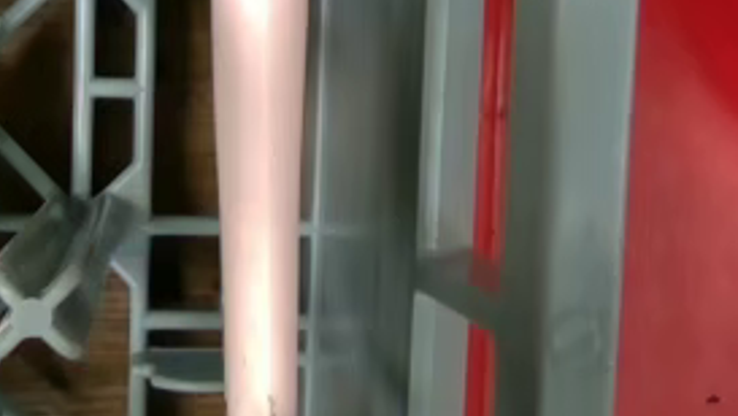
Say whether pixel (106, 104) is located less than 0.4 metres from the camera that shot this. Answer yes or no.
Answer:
Yes
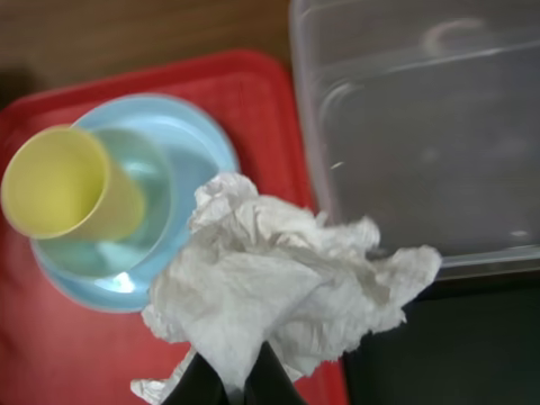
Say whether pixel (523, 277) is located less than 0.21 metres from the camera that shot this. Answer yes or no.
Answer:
No
